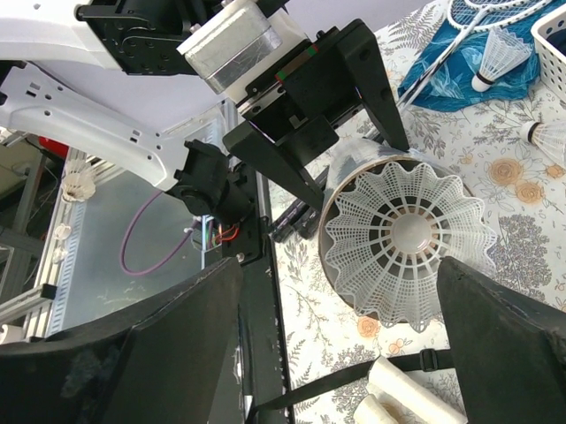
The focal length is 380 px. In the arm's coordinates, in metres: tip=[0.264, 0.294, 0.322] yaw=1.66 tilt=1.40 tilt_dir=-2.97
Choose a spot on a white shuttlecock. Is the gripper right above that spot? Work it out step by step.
White shuttlecock: pixel (408, 235)
Spot straight below the gripper: (341, 266)
Error right in the image ≈ 0.024 m
Error up in the image ≈ 0.016 m
Image right, in the arm's axes = (cos(yaw), sin(yaw)) = (cos(1.66), sin(1.66)) = (-0.089, 0.996)
Image up, in the arm's axes = (-sin(yaw), cos(yaw)) = (-0.996, -0.089)
Move = error right * image right + error up * image up = 0.024 * (-0.089, 0.996) + 0.016 * (-0.996, -0.089) = (-0.018, 0.022) m
New position = tip + move = (0.264, 0.294) + (-0.018, 0.022) = (0.246, 0.316) m
Length of the move = sqrt((-0.018)^2 + 0.022^2) = 0.028 m
Lined up (within 0.02 m)? 0.028 >= 0.02, so no
